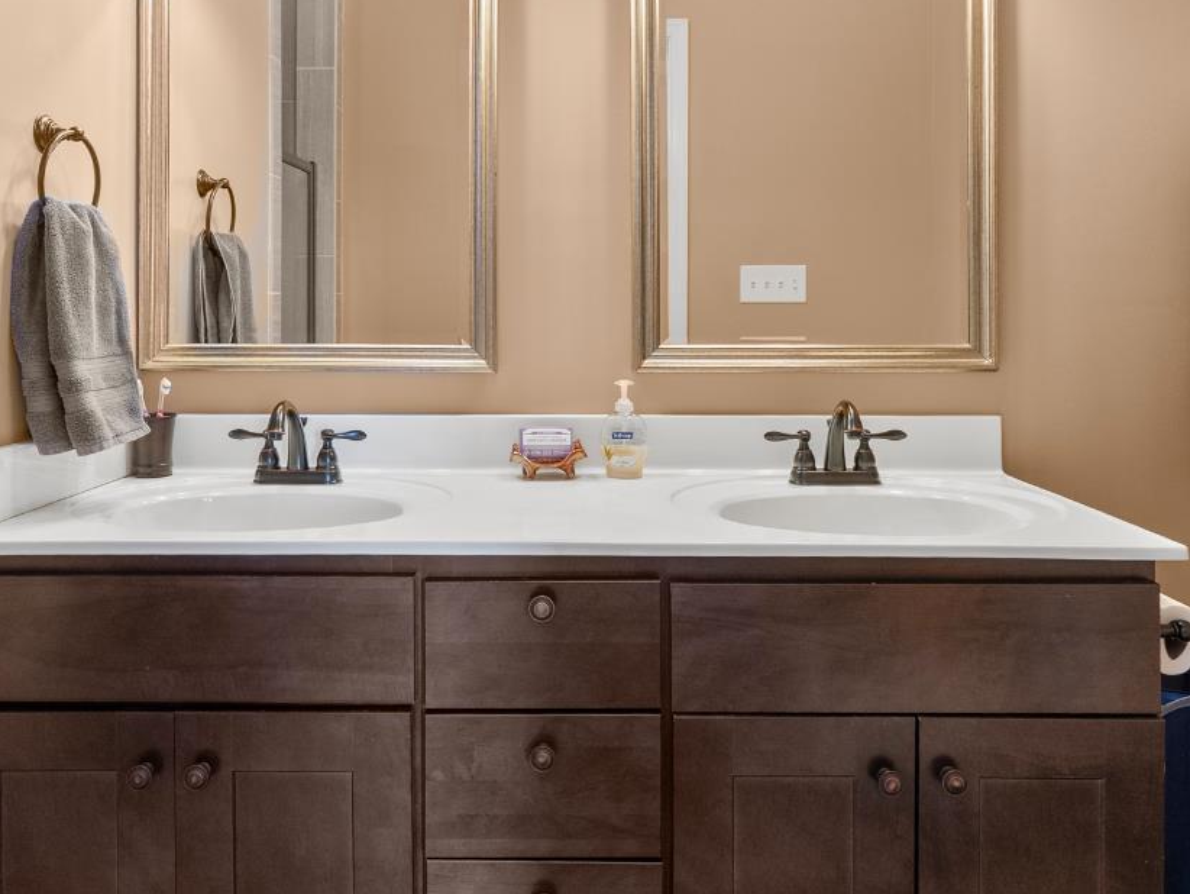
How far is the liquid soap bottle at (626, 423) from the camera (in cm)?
168.7
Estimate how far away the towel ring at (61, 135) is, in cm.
144.4
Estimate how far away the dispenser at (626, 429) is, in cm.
168.7
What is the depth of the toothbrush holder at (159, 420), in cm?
173.0
